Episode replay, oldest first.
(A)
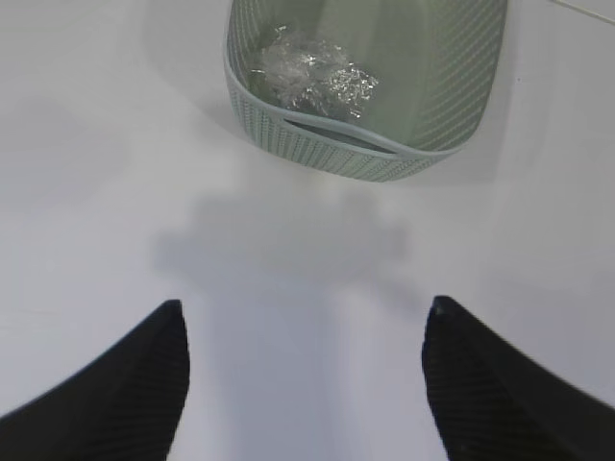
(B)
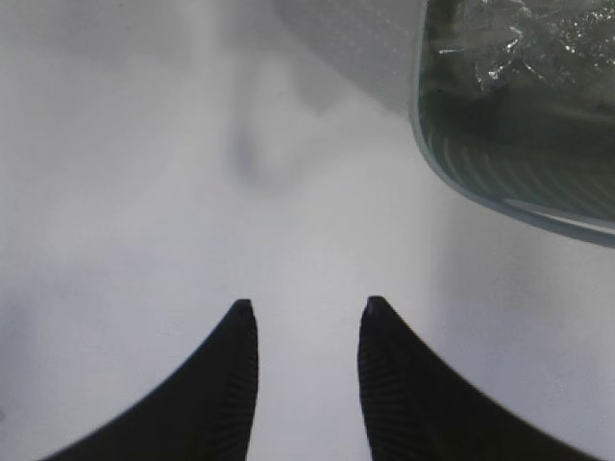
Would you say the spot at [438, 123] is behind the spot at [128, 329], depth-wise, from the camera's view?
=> nope
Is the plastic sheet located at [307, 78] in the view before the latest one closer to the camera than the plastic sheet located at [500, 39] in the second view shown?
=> nope
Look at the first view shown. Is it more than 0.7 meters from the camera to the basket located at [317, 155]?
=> nope
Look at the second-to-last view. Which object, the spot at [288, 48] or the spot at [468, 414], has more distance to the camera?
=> spot at [288, 48]
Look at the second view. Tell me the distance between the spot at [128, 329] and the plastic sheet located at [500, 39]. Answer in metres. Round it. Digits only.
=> 0.25
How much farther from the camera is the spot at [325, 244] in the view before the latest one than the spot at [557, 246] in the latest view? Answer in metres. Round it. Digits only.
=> 0.08
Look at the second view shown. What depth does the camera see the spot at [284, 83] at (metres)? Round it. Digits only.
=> 0.24
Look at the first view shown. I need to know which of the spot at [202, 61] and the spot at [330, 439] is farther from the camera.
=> spot at [202, 61]
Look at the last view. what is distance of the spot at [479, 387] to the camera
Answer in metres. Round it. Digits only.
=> 0.26
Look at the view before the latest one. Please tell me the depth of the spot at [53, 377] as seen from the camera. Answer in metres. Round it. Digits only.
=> 0.27
